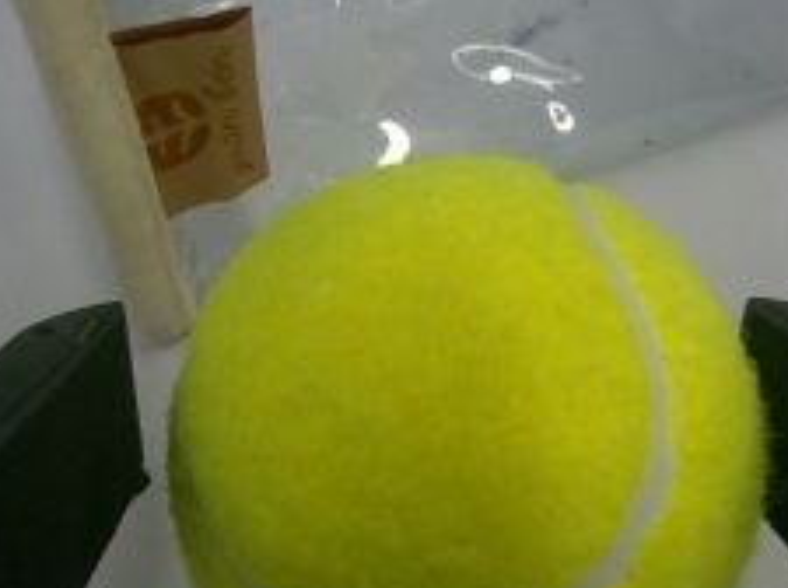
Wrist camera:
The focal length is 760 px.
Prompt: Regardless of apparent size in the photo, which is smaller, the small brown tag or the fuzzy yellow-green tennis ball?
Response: The small brown tag.

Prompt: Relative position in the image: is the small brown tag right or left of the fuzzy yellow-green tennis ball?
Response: Left.

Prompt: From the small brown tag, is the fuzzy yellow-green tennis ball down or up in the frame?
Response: Down.

